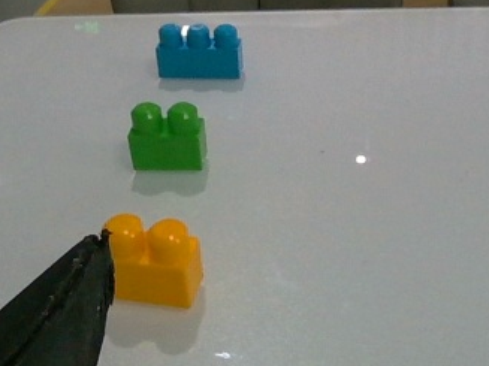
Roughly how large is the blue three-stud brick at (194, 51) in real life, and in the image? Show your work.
Real size ≈ 9.7 cm
Opposite edges: (157, 51), (241, 51)
Size in pixels = 241 − 157 = 84 px
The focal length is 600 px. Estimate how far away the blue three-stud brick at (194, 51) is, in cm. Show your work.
Distance from the camera = focal length × real size / size in pixels = 600 × 9.7 / 84 = 69.3 cm
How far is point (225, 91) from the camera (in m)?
0.68
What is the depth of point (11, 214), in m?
0.51
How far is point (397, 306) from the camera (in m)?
0.41
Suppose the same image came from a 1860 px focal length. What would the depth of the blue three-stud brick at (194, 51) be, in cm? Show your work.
Distance from the camera = focal length × real size / size in pixels = 1860 × 9.7 / 84 = 214.8 cm
